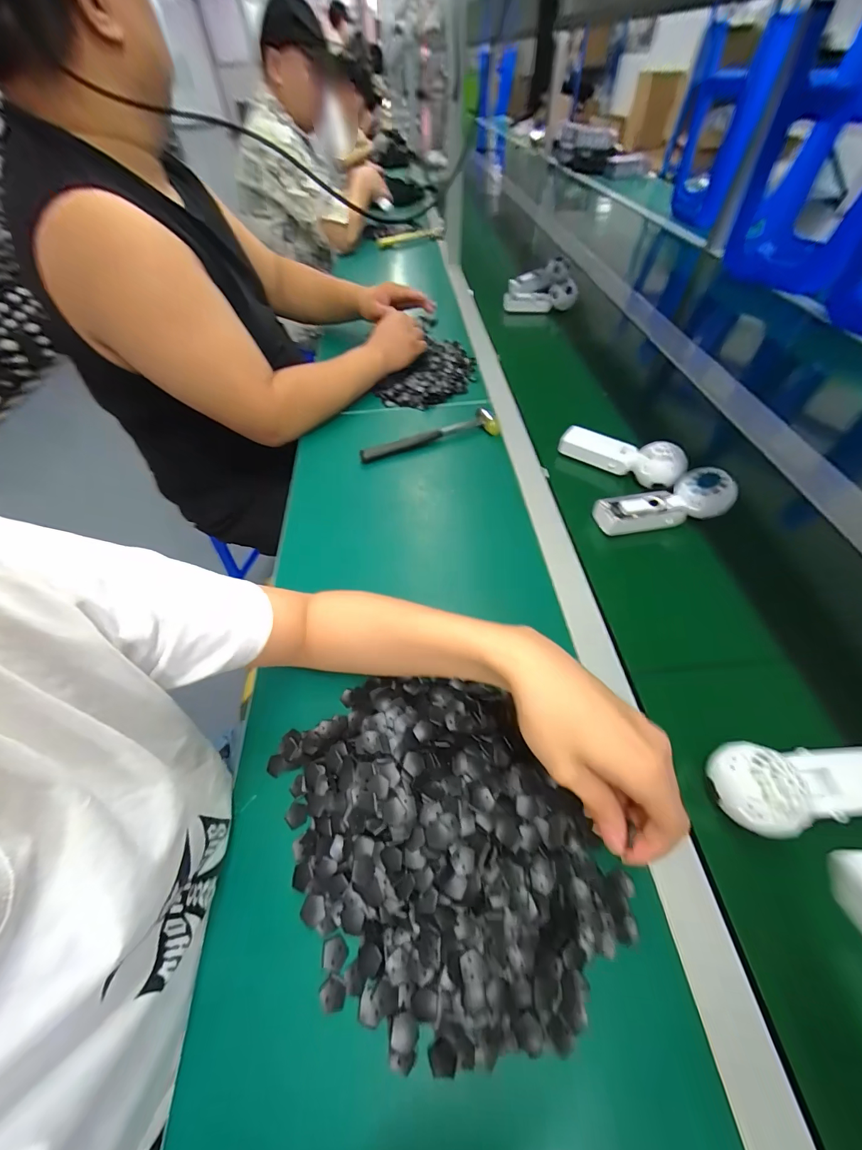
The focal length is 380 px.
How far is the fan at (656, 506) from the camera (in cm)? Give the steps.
Opposite edges: (593, 521), (737, 485)
Actual size parallel to the image plane ≈ 19.9 cm
Size in the image = √((737 - 593)² + (521 - 485)²) = 148 px
Distance = focal length × actual size / size in the image = 380 × 19.9 / 148 = 51.1 cm
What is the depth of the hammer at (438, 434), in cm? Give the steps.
Opposite edges: (360, 450), (497, 419)
Actual size parallel to the image plane ≈ 23.6 cm
Size in the image = √((497 - 360)² + (450 - 419)²) = 140 px
Distance = focal length × actual size / size in the image = 380 × 23.6 / 140 = 64.1 cm
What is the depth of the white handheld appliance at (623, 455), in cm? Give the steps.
Opposite edges: (558, 447), (687, 469)
Actual size parallel to the image plane ≈ 19.8 cm
Size in the image = √((687 - 558)² + (469 - 447)²) = 131 px
Distance = focal length × actual size / size in the image = 380 × 19.8 / 131 = 57.4 cm
